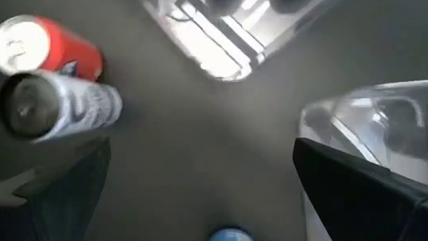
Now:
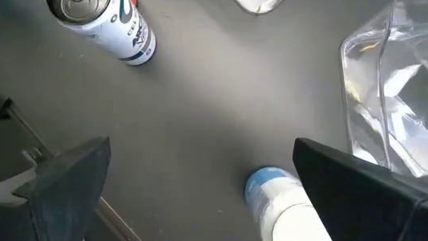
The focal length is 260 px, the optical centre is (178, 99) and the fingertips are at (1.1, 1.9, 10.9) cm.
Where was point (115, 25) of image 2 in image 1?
[69, 127]
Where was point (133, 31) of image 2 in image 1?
[90, 119]
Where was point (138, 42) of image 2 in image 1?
[99, 120]
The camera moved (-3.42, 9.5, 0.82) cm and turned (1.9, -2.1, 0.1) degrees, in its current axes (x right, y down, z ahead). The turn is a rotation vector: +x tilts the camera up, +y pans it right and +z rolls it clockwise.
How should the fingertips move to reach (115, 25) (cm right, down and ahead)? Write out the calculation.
In image 1: (69, 127)
Lens distortion: small
With the camera's turn undone = (69, 127) rotated by (-1.9, 2.1, -0.1) degrees = (80, 135)
Disparity in y = 135 − 25 = 110 px
Pixels from centre = 135 − 99 = 36 px
Depth = (focal length × move down − pixels from centre × move ahead) / disparity = (260 × 9.5 − 36 × 0.82) / 110 = (2470 − 29.52) / 110 = 2440.48 / 110 = 22.2 cm
Right of the camera = (x − centre x) × depth / focal length = (115 − 178) × 22.2 / 260 = -5.4 cm
Down from the camera = (y − centre y) × depth / focal length = (25 − 99) × 22.2 / 260 = -6.3 cm
From the fingertips = (right, down, depth) − fingertips = (-5.4, -6.3, 22.2) − (1.1, 1.9, 10.9) = (-6.5, -8.2, 11.3) cm
Between the fingers? no
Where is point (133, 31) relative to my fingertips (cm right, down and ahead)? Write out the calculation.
In image 1: (90, 119)
Lens distortion: small
With the camera's turn undone = (90, 119) rotated by (-1.9, 2.1, -0.1) degrees = (100, 128)
Disparity in y = 128 − 31 = 97 px
Pixels from centre = 128 − 99 = 29 px
Depth = (focal length × move down − pixels from centre × move ahead) / disparity = (260 × 9.5 − 29 × 0.82) / 97 = (2470 − 23.78) / 97 = 2446.22 / 97 = 25.2 cm
Right of the camera = (x − centre x) × depth / focal length = (133 − 178) × 25.2 / 260 = -4.4 cm
Down from the camera = (y − centre y) × depth / focal length = (31 − 99) × 25.2 / 260 = -6.6 cm
From the fingertips = (right, down, depth) − fingertips = (-4.4, -6.6, 25.2) − (1.1, 1.9, 10.9) = (-5.5, -8.5, 14.3) cm
Between the fingers? no
